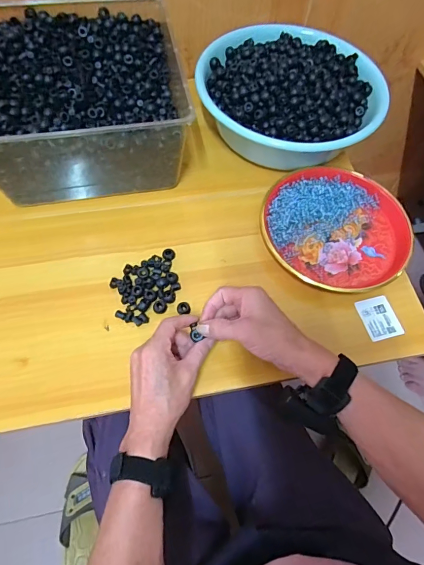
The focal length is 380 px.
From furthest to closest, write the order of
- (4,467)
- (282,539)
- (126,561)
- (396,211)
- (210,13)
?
(4,467)
(210,13)
(396,211)
(282,539)
(126,561)

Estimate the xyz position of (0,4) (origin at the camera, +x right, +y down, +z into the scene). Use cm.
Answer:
(-31.1, -40.8, 56.1)

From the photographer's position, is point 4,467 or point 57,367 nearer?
point 57,367

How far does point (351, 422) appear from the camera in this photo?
1.301ft

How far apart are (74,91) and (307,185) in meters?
0.377

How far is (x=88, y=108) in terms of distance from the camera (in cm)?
57.3

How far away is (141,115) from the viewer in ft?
1.879

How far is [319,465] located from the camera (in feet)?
1.775

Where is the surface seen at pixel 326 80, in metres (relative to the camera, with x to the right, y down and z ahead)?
(0.176, -0.311, 0.588)

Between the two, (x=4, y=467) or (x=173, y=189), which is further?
(x=4, y=467)

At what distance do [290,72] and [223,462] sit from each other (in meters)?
0.604

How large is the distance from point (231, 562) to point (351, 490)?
0.196 metres

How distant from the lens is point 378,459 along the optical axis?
382mm

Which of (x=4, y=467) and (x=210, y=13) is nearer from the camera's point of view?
(x=210, y=13)

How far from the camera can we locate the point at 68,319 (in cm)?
49.8

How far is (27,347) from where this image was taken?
475 millimetres

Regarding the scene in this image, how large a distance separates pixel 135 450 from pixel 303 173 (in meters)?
0.461

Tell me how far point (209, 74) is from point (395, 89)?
1.583ft

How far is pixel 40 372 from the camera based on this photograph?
0.467 m

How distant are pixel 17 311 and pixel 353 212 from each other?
49.9 centimetres

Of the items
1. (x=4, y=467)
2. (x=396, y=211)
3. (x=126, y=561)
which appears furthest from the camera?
(x=4, y=467)

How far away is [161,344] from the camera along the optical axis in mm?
414

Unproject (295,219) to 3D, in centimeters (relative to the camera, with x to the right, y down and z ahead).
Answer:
(12.2, -9.2, 55.9)
